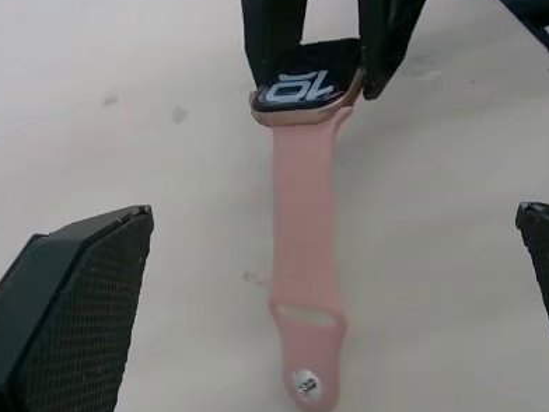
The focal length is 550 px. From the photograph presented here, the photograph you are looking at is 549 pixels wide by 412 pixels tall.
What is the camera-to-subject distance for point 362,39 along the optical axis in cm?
16.4

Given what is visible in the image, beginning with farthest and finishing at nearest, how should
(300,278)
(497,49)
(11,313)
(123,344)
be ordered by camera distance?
(497,49)
(300,278)
(123,344)
(11,313)

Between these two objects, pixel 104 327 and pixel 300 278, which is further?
pixel 300 278

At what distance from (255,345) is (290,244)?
2.19 inches

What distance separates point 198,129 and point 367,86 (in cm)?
15.2

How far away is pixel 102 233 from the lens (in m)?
0.081

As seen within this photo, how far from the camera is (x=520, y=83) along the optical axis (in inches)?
10.76

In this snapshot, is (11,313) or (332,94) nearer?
(11,313)

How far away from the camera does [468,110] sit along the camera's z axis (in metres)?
0.266

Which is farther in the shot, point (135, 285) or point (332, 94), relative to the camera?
point (332, 94)

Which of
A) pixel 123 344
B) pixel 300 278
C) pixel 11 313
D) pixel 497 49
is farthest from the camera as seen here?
pixel 497 49

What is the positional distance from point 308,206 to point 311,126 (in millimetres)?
23

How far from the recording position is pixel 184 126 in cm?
30.3

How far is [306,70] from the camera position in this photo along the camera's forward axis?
180 millimetres

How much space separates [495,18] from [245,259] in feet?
0.693

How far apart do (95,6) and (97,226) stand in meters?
0.405

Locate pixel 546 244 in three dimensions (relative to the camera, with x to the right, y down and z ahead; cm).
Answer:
(4.6, 0.7, 9.3)

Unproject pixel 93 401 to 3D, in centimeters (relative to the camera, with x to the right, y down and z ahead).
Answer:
(-2.4, 2.6, 7.7)

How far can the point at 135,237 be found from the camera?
0.093 meters

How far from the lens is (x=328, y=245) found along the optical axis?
0.524 feet

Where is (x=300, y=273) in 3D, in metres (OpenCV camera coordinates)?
(0.007, 0.020, 0.162)

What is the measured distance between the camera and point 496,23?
0.313 meters

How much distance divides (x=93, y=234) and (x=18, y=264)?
0.010 m
